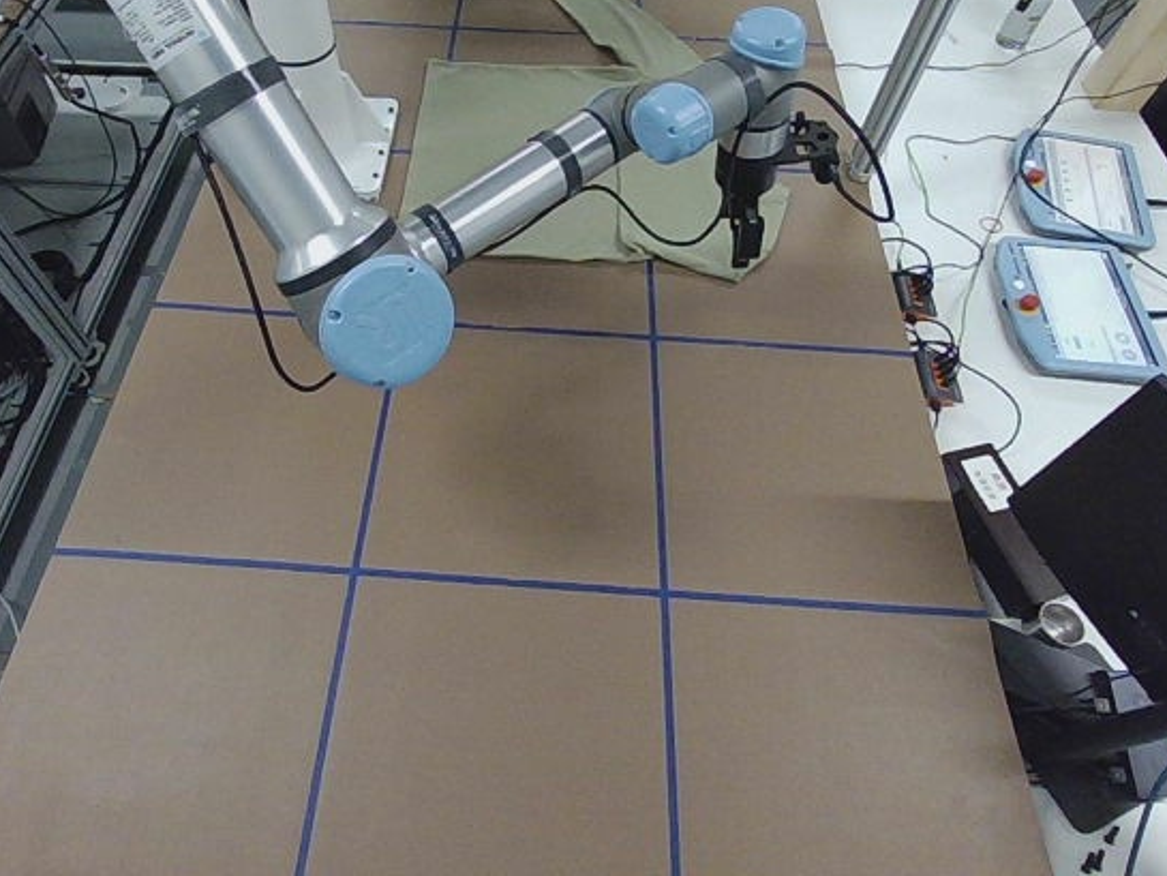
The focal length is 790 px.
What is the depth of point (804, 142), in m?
0.919
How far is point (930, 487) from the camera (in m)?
1.095
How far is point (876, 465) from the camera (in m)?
1.112
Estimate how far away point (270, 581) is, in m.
1.017
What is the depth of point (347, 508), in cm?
107.8
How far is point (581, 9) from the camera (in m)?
1.763
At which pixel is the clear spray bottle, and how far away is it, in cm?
(1031, 1), 177.1 cm
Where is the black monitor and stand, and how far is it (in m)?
(1082, 568), 0.937 m
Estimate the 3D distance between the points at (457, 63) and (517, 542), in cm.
104.1
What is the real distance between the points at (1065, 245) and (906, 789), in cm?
106.6
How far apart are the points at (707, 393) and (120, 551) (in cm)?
84.4
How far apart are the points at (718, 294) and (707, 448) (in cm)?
29.3
